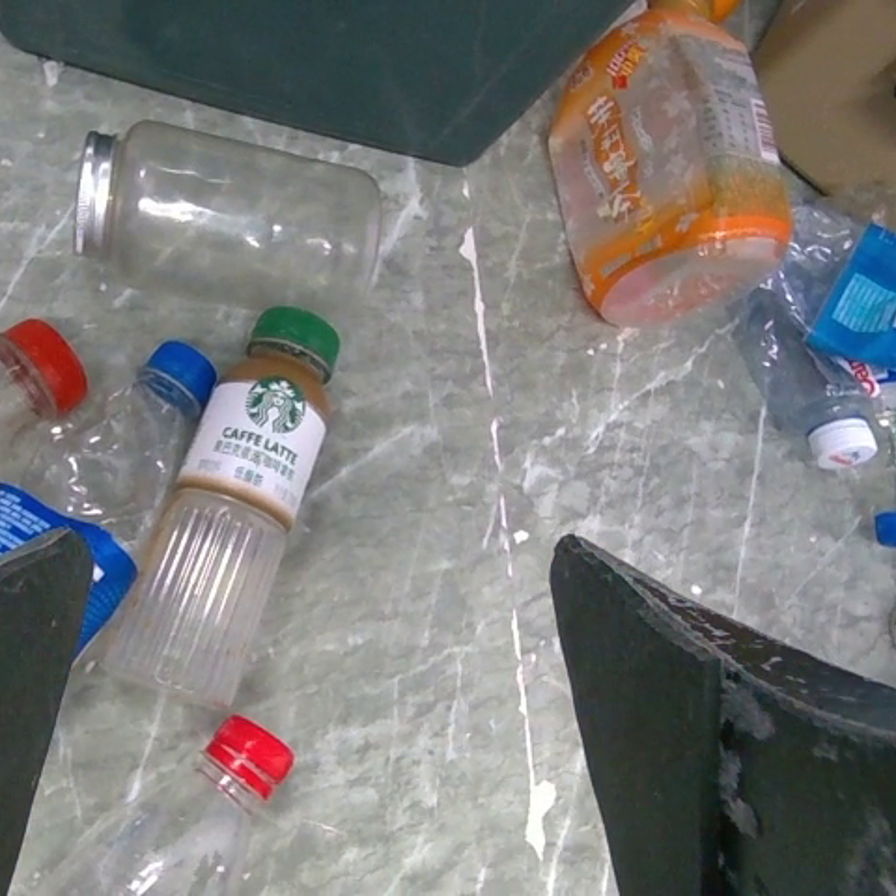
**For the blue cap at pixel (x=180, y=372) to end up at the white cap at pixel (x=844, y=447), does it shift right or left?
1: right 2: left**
1

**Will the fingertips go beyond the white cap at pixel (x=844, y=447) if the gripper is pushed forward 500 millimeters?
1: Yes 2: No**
1

